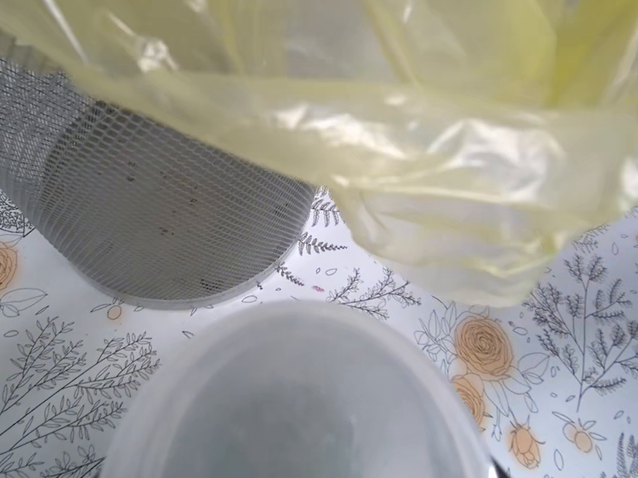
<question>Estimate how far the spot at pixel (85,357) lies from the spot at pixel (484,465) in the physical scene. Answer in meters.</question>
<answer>0.234 m</answer>
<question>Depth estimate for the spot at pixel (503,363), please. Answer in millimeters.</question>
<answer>282 mm</answer>
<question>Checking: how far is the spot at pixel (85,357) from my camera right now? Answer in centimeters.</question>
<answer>23.7 cm</answer>
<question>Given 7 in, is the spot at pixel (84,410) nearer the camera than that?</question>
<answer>No</answer>
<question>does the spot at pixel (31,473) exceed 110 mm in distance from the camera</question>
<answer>Yes</answer>
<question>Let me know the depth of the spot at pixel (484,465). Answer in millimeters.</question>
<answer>73 mm</answer>
